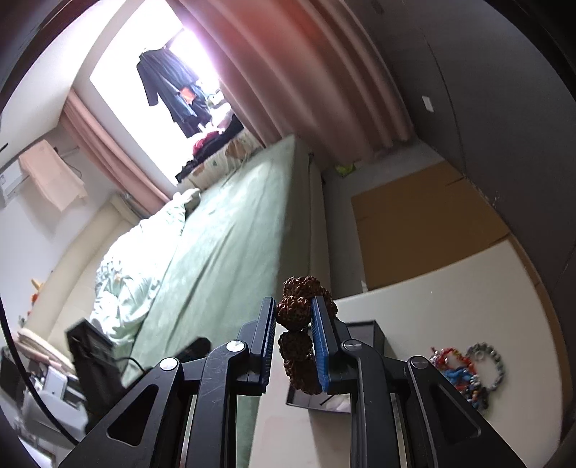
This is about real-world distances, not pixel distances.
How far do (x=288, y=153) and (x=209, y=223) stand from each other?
0.554 m

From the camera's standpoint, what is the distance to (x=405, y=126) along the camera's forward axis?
124.8cm

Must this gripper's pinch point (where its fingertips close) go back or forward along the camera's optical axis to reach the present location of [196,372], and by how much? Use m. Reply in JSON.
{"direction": "back", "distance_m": 0.058}

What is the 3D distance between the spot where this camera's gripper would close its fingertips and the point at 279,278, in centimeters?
39.7

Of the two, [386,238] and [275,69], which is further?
[275,69]

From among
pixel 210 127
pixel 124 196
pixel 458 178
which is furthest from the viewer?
pixel 210 127

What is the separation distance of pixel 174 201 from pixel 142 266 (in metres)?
0.774

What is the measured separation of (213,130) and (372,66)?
169.0 cm

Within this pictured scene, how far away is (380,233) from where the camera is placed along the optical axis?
3.292ft

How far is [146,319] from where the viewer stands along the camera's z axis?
2.623 feet

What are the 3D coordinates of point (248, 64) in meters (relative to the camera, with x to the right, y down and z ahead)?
(-0.275, -1.201, 1.070)

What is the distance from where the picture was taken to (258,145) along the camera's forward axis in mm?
1560

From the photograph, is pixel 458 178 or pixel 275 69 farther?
pixel 275 69

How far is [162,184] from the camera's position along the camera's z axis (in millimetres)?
1812

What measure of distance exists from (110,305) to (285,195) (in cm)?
93.4

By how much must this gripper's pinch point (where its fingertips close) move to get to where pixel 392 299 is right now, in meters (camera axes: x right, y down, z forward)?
(0.152, 0.041, 0.174)

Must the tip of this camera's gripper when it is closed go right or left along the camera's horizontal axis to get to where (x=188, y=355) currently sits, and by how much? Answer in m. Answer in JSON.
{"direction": "left", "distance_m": 0.090}

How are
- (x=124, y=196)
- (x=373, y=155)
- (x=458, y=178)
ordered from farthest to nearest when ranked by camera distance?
(x=124, y=196)
(x=373, y=155)
(x=458, y=178)

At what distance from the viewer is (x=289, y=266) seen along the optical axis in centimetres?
59.0

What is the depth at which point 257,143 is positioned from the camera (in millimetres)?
1533

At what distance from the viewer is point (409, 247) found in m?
0.854

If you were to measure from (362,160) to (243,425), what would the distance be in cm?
164.9

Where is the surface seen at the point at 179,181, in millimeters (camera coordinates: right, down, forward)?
(-1053, -623, 1846)

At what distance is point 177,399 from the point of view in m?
0.055

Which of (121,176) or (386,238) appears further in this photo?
(121,176)

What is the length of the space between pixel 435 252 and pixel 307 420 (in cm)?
79.4

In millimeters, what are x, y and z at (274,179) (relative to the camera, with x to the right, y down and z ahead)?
(-71, -304, 958)
